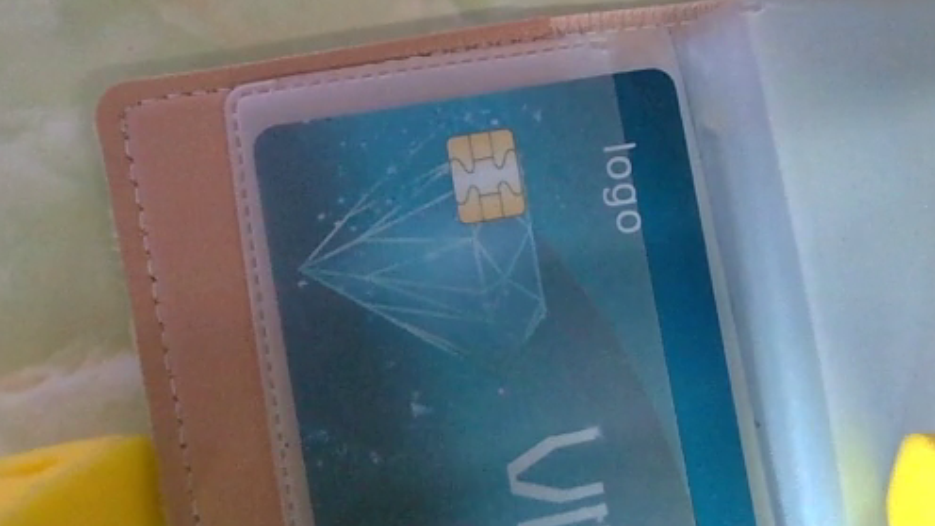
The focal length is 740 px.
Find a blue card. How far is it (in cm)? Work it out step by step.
Location: (494, 291)
Edges: (298, 423), (723, 349)
Size in the image = √((723 − 298)² + (423 − 349)²) = 431 px
Real size ≈ 5.4 cm
Depth = focal length × real size ÷ size in the image = 740 × 5.4 ÷ 431 = 9.3 cm
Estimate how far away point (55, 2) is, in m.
0.097
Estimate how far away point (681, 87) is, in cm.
9.8
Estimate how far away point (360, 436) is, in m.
0.090
